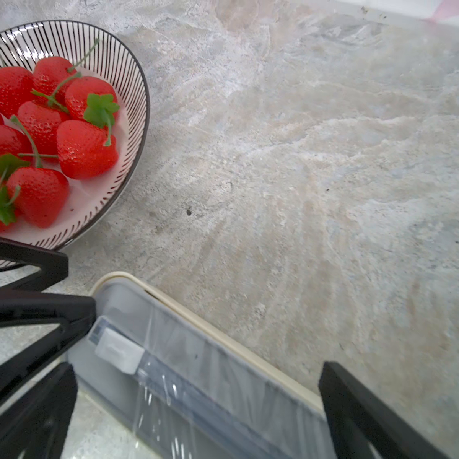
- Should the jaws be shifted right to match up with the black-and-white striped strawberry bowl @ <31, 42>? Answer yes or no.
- no
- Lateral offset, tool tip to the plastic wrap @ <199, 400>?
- 2 mm to the left
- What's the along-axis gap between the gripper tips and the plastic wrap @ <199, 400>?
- 6 mm
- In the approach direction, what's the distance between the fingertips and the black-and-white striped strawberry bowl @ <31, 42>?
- 206 mm
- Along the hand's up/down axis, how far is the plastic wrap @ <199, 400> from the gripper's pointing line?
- 24 mm down
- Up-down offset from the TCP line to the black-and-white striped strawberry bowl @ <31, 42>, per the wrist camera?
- 124 mm up
